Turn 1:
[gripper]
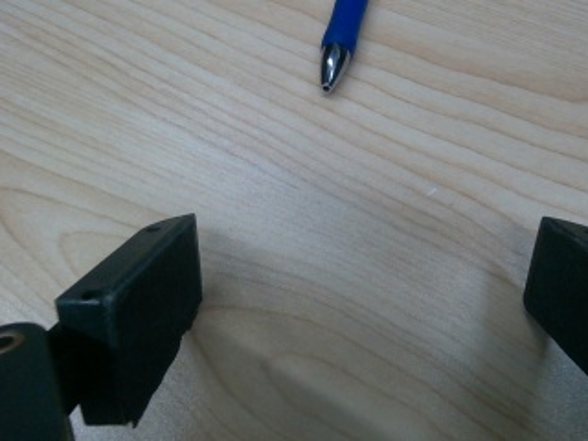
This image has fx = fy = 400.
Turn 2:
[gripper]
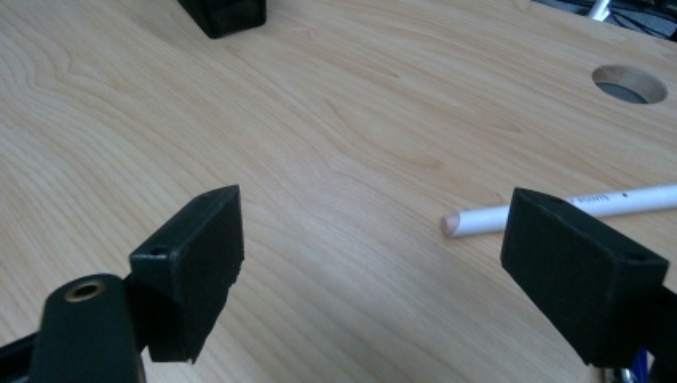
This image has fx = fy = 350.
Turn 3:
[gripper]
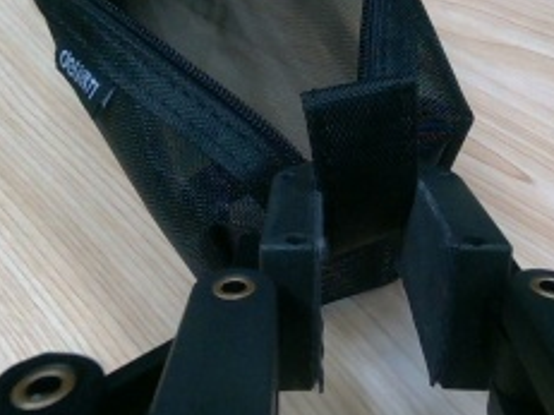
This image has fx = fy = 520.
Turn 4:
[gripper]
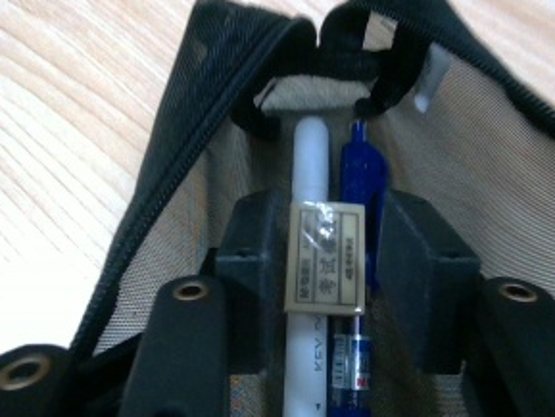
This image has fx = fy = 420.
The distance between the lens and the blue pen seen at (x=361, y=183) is 12.7cm.
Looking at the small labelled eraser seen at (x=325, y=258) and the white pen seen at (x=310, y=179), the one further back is the white pen.
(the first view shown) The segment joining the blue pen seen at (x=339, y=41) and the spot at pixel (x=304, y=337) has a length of 9.3cm.
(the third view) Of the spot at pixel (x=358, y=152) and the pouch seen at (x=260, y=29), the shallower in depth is the spot at pixel (x=358, y=152).
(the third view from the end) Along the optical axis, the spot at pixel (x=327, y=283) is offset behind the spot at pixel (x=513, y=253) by 7.6cm.
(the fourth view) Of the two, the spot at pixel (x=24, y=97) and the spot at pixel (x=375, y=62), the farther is the spot at pixel (x=24, y=97).
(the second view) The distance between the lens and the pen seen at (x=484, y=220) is 17.9cm.
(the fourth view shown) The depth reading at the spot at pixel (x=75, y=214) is 15.5cm.
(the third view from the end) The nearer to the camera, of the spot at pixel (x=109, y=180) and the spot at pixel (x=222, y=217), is the spot at pixel (x=222, y=217).
